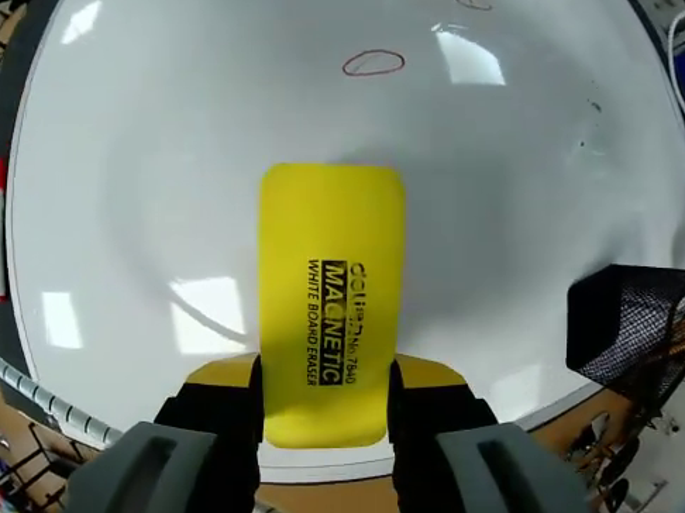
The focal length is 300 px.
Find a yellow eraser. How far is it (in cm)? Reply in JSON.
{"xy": [333, 229], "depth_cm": 8.8}
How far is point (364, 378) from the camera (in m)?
0.087
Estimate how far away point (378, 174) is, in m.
0.092
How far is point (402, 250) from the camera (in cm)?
9.1
